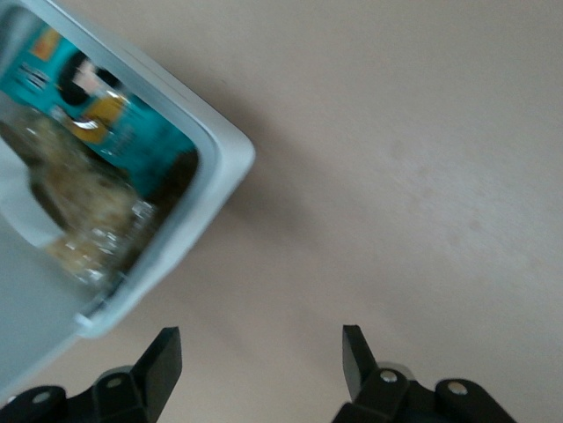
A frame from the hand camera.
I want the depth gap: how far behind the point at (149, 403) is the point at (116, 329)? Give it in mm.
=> approximately 218 millimeters
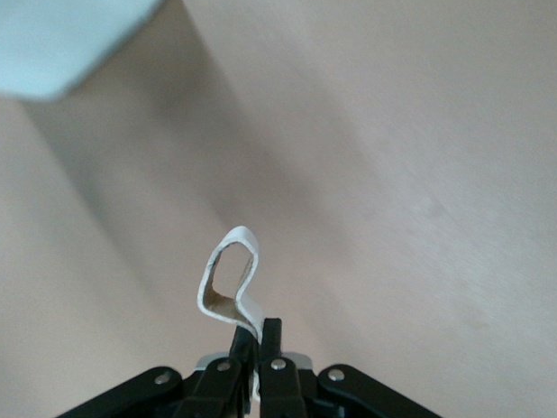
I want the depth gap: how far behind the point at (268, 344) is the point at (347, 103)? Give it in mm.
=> approximately 108 millimeters
